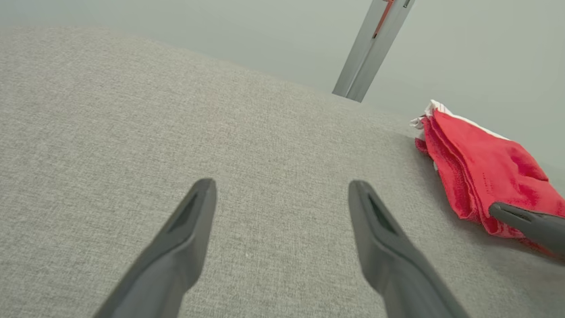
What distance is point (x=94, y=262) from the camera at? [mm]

169 mm

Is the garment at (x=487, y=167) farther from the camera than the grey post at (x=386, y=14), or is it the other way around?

The grey post

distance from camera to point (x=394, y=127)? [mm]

417 mm

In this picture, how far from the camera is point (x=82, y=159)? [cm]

21.8 cm

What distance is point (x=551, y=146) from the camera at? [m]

0.840 m

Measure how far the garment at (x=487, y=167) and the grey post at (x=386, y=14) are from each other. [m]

0.491 m

